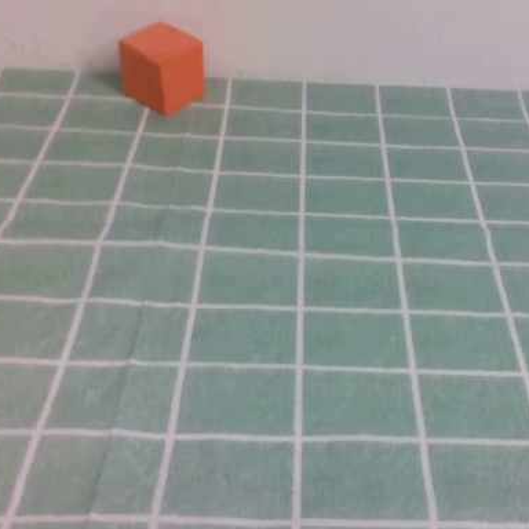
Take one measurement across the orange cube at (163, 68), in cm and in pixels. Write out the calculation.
True span ≈ 4.8 cm
Edge pixels: (123, 73), (202, 64)
Span in pixels = √((202 − 123)² + (73 − 64)²) = 80 px
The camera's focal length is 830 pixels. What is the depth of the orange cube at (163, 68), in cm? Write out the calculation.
Depth = focal length × true span / span in pixels = 830 × 4.8 / 80 = 49.8 cm
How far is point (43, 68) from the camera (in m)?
0.54
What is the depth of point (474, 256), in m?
0.43
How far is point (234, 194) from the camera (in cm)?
45.2
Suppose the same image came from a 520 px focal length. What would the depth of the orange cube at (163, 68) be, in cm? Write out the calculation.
Depth = focal length × true span / span in pixels = 520 × 4.8 / 80 = 31.2 cm
